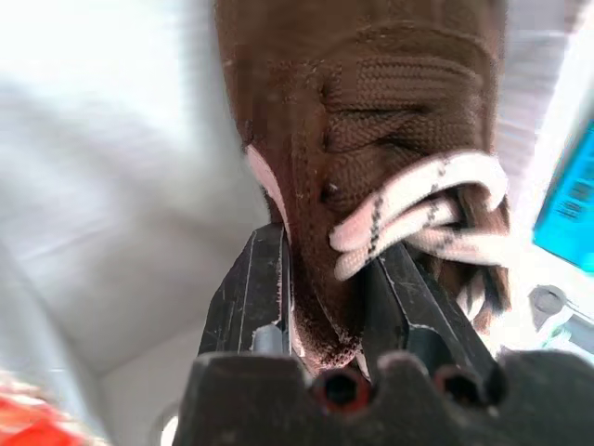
(1) depth from camera for the spot at pixel [490, 268]
(in m) Leave out the unit.
Solution: 0.080
(2) Please tell me the depth of the brown shoe at pixel [372, 121] as seen from the camera. (in m) Leave out the unit.
Solution: 0.081
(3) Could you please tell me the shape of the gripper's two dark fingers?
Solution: Angular and tapering
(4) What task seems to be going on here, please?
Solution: Gripping or handling footwear
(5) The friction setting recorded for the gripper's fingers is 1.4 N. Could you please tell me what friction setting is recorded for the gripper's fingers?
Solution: The recorded friction setting is 1.4 N.
(6) How distant is the brown shoe at pixel [372, 121] from the spot at pixel [433, 247] (m)? Leave out the unit.
Solution: 0.031
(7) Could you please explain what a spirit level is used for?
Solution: A spirit level is used to check whether a surface is perfectly horizontal or vertical.
(8) how about the spot at pixel [489, 168], is it farther than 0.2 m from the camera
Solution: No
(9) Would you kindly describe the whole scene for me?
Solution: A brown shoe with pale, dark-marked laces sits between the black fingers of a gripper. The surroundings are mostly whitish and blurry, with a bright blue item at the right edge and something red and orange in the lower left corner.
